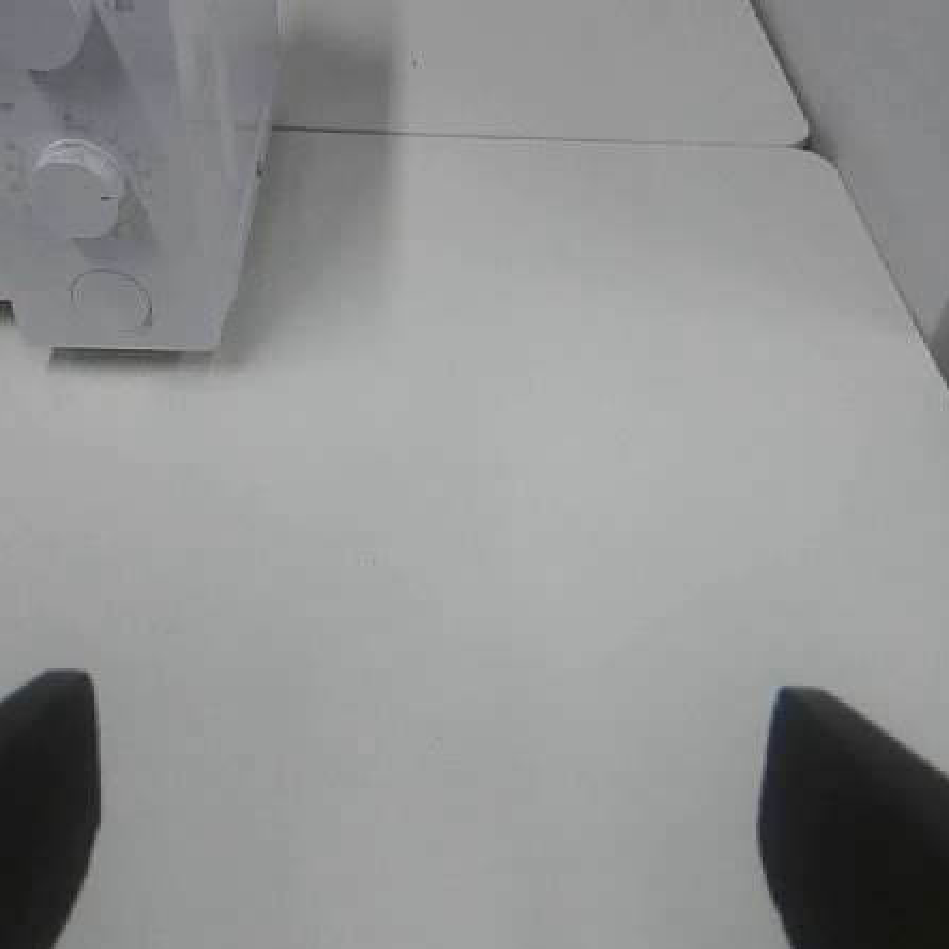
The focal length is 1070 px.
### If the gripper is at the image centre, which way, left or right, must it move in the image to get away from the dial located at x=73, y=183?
right

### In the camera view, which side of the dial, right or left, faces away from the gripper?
left

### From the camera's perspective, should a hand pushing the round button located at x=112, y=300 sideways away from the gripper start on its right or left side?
right

